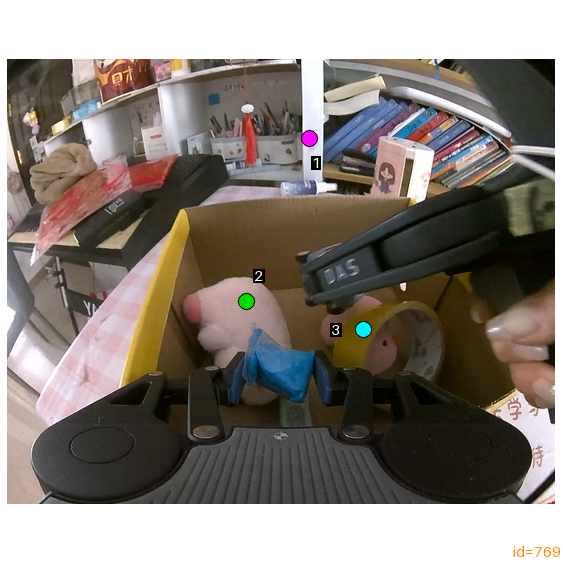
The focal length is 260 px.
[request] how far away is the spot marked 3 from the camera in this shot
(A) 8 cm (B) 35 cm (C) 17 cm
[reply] C
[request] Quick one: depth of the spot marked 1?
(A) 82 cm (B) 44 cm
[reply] B
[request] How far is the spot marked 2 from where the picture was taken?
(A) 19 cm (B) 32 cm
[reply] A
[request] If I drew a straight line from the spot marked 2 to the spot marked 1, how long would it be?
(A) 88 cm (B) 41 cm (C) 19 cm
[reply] B
